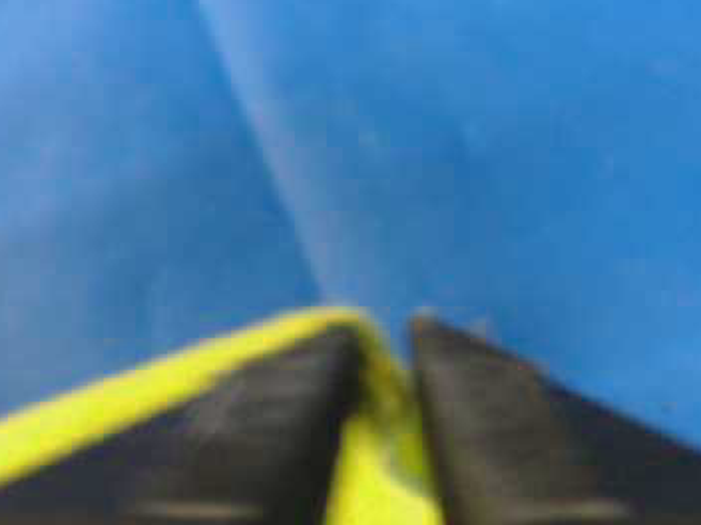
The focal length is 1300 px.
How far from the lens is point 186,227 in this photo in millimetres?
251

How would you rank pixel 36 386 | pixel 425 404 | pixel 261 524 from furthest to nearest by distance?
1. pixel 36 386
2. pixel 425 404
3. pixel 261 524

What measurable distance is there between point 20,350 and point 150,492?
0.523 feet

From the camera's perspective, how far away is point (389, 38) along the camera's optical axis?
0.855 ft

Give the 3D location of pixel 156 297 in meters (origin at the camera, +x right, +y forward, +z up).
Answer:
(-0.037, 0.247, -0.007)

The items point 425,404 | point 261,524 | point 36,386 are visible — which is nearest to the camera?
point 261,524

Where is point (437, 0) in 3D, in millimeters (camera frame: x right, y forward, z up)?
(18, 262, 53)

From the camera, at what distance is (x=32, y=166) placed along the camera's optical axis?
0.25 metres

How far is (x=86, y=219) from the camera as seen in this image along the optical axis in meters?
0.25

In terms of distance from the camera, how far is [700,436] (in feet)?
0.78

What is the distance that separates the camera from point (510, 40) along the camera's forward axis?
259 millimetres

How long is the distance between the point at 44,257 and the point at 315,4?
7.4cm

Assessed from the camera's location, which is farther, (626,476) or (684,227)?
(684,227)

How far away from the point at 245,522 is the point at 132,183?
174 mm

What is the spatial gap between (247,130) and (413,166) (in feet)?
0.11

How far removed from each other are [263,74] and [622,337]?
0.09 metres

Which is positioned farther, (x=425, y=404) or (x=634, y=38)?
(x=634, y=38)

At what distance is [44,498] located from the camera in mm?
90

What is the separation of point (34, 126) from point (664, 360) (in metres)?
0.13

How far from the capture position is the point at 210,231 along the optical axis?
0.25 meters

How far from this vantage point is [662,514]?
0.276ft

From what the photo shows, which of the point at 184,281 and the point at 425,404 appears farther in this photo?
the point at 184,281

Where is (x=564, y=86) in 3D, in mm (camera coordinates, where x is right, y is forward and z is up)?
(43, 256, 35)
